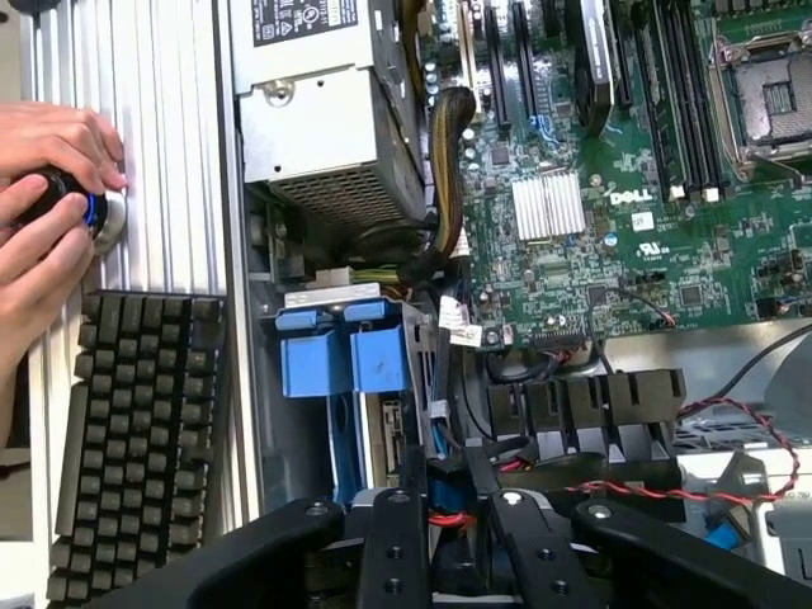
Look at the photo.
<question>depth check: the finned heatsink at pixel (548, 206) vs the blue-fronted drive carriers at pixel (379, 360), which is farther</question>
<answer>the finned heatsink</answer>
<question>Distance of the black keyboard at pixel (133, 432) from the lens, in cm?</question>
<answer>38 cm</answer>
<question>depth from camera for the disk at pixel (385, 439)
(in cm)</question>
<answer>22 cm</answer>
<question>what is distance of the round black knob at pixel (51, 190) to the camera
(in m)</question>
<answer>0.38 m</answer>
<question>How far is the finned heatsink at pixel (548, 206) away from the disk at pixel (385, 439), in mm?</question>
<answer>205 mm</answer>
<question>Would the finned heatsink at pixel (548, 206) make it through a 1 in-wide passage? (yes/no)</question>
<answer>no</answer>
